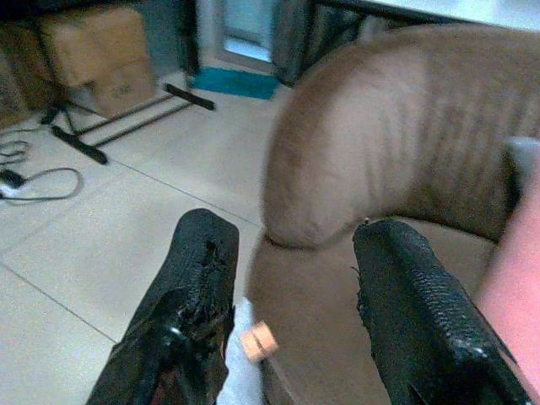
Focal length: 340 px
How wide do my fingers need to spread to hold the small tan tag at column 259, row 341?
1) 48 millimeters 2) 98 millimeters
1) 48 millimeters
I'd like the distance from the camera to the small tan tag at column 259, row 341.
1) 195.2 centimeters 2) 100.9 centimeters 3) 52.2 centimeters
3) 52.2 centimeters
